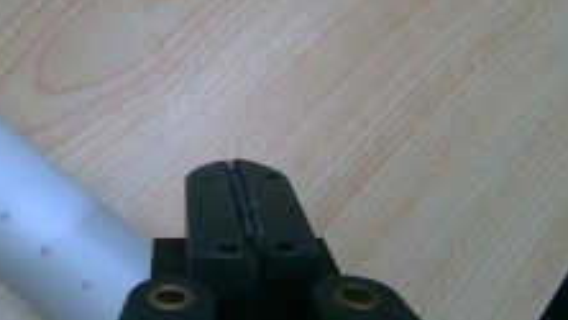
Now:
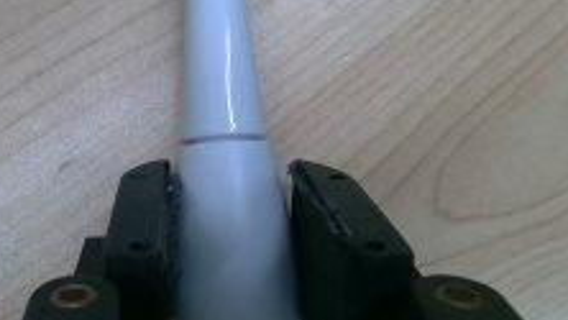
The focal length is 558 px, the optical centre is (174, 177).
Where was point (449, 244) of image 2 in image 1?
[55, 111]
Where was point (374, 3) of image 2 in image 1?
out of view
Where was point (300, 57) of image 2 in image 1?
out of view
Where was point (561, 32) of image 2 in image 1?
out of view
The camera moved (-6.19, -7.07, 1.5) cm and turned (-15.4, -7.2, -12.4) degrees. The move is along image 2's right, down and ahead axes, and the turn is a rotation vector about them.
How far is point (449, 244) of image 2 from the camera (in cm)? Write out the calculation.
Same point in image 1: (55, 111)
Lens distortion: small
Corrected for the turn = (55, 111) rotated by (15.4, 7.2, 12.4) degrees = (155, -65)
Disparity in y = -65 − 244 = -309 px
Pixels from centre = -65 − 177 = -242 px
Depth = (focal length × move down − pixels from centre × move ahead) / disparity = (558 × (-7.07) − (-242) × 1.5) / (-309) = (-3945.06 − (-363)) / (-309) = -3582.06 / (-309) = 11.6 cm
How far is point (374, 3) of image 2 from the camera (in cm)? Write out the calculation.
Same point in image 1: out of view, so can't triangulate
Estimated depth ≈ 11.9 cm
